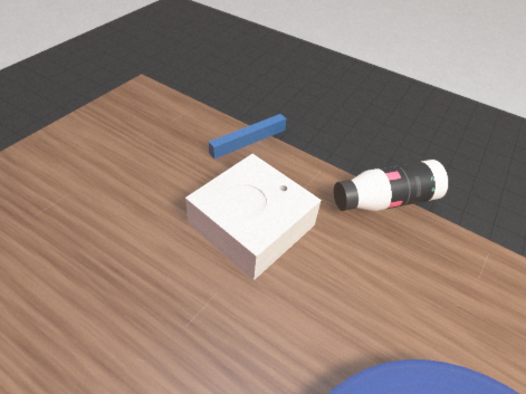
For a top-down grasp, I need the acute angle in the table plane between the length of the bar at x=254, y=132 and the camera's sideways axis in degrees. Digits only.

36

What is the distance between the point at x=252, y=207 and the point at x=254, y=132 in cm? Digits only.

13.2

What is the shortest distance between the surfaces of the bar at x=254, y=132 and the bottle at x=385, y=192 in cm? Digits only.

11.9

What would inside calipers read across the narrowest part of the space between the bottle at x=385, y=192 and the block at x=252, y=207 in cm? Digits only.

2.9

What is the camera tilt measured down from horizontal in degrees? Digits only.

48

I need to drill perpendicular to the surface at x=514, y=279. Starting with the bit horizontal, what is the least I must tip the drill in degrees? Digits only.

90

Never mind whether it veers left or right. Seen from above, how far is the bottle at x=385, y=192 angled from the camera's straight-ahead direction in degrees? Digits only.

70

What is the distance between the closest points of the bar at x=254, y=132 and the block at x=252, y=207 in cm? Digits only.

4.9

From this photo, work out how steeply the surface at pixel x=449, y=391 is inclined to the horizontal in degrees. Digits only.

28

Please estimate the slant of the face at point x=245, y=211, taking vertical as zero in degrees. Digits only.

90

